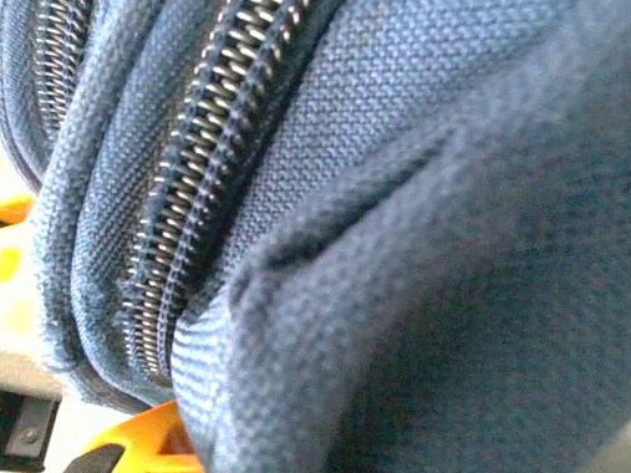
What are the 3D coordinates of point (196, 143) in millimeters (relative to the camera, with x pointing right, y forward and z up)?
(-16, 65, 13)

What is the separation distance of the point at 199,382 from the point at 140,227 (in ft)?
0.081

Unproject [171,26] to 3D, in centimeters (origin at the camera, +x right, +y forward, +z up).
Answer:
(-1.9, 6.3, 2.8)

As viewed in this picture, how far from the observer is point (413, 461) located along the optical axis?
0.177 feet

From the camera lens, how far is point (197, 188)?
0.220 feet

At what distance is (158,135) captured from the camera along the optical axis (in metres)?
0.066

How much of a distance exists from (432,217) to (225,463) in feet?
0.115

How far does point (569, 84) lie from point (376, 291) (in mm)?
29

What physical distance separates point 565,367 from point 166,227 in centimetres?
5.3

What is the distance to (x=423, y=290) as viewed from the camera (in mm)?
53

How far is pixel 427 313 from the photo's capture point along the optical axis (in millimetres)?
55

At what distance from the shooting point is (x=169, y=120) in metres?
0.065

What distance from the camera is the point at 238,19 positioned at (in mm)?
62

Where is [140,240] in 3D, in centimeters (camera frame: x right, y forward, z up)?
(-2.6, 7.1, -0.1)

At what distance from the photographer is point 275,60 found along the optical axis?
0.062m

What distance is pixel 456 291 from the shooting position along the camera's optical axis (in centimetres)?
5.5

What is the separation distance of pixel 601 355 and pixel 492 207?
0.071 feet
